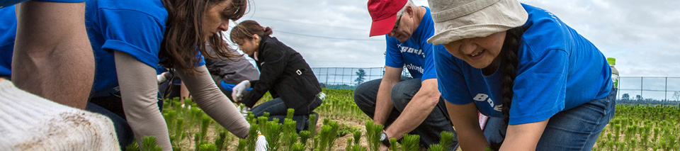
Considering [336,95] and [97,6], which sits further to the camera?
[336,95]

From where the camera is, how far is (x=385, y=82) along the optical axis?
3.79 meters

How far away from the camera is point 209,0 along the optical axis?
2301 mm

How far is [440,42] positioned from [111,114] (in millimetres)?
1970

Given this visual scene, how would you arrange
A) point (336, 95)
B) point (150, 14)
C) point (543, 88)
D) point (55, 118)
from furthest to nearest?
1. point (336, 95)
2. point (150, 14)
3. point (543, 88)
4. point (55, 118)

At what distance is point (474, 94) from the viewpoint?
2.30m

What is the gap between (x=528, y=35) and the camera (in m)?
1.84

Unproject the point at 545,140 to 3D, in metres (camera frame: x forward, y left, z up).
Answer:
(2.29, -1.10, -0.34)

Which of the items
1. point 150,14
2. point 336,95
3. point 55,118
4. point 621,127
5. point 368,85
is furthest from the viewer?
point 336,95

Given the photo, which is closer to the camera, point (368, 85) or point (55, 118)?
point (55, 118)

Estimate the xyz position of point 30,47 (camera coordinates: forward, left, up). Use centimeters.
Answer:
(136, 98, 9)

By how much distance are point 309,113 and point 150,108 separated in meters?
2.84

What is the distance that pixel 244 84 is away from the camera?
554 centimetres

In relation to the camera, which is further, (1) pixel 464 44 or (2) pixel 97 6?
(2) pixel 97 6

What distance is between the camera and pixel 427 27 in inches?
132

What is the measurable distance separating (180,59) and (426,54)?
1.83 m

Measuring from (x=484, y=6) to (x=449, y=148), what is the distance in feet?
6.06

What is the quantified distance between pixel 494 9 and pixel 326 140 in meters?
1.58

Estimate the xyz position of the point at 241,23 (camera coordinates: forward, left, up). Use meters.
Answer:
(4.99, 1.14, 0.60)

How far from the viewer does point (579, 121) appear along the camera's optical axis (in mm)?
2227

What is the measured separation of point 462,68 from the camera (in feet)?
7.02

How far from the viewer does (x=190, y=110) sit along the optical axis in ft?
16.0

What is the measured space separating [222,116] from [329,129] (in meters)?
0.70
